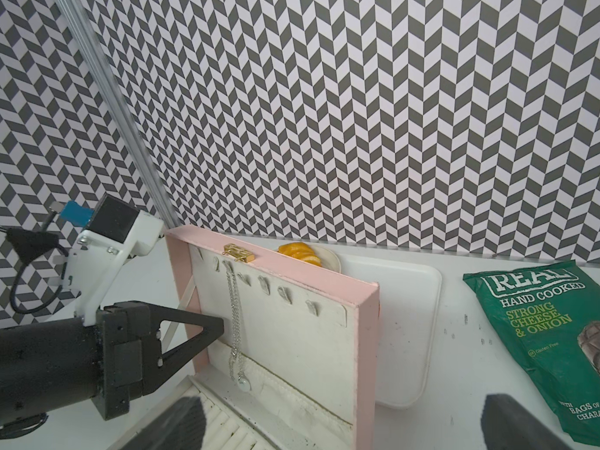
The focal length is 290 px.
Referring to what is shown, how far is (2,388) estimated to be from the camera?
7.13 inches

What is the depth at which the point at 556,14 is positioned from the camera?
14.02 inches

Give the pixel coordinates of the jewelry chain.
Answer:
(235, 326)

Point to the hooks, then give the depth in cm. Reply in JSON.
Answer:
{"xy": [264, 285], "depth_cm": 24.6}

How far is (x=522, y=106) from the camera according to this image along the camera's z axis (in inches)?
16.34

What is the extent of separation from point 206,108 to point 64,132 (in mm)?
317

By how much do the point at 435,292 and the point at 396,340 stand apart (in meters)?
0.125

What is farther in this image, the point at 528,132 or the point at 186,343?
the point at 528,132

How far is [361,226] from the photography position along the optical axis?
0.630m

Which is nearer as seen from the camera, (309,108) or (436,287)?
(436,287)

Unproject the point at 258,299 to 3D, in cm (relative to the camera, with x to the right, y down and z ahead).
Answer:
(-3.6, 6.2, 26.0)

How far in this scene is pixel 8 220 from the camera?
2.045ft

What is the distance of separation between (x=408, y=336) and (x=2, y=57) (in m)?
0.857

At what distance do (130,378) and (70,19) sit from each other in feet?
2.541

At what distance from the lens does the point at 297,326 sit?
0.789 feet

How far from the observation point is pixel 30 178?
0.647 meters

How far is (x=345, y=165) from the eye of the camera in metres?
0.582

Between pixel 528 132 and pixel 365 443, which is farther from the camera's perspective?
pixel 528 132

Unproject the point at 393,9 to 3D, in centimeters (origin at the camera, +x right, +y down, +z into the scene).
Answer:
(14.0, -29.5, 43.2)
